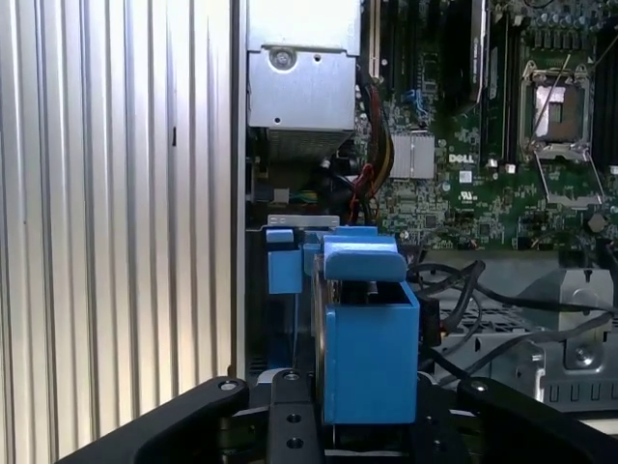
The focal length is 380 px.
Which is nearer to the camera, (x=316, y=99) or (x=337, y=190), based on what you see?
(x=316, y=99)

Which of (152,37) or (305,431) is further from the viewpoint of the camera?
(152,37)

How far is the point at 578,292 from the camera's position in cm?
31.3

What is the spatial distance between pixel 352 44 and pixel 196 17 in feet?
0.742

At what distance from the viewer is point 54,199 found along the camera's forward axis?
0.359 meters

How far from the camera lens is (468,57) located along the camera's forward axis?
31.1 cm

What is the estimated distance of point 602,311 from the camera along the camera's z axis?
0.313 meters

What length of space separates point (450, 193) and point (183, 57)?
29.5cm

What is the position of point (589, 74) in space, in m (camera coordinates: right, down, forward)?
(0.289, -0.167, 0.389)

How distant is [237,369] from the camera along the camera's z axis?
22.5 centimetres

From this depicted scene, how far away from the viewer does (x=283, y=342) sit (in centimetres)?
29.4

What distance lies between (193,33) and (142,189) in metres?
0.161

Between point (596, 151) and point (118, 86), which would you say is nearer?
point (118, 86)

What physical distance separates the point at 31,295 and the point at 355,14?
37.2 centimetres

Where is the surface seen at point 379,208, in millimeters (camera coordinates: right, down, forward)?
(70, -28, 376)

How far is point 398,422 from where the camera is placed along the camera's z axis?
9.1cm

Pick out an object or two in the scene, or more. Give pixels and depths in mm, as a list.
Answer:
- green motherboard [482,183]: 385 mm
- grey power-supply box [299,88]: 220 mm

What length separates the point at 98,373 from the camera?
0.371 meters
